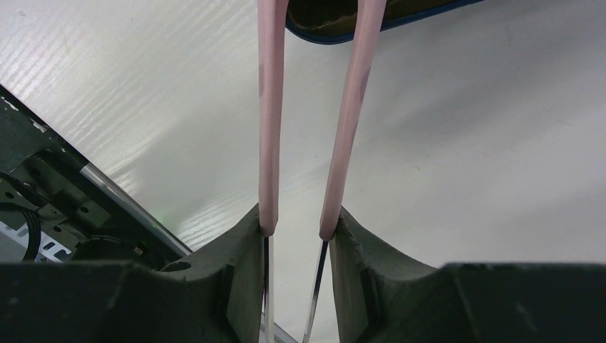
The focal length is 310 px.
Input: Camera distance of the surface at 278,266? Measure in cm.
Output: 26.2 centimeters
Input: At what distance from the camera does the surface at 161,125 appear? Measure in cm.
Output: 19.7 centimeters
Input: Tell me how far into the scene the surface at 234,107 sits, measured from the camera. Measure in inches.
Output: 7.3 inches
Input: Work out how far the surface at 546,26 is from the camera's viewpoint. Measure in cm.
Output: 14.9 centimeters
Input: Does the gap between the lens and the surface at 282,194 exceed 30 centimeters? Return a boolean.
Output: false
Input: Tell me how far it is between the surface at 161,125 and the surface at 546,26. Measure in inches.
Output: 8.6 inches
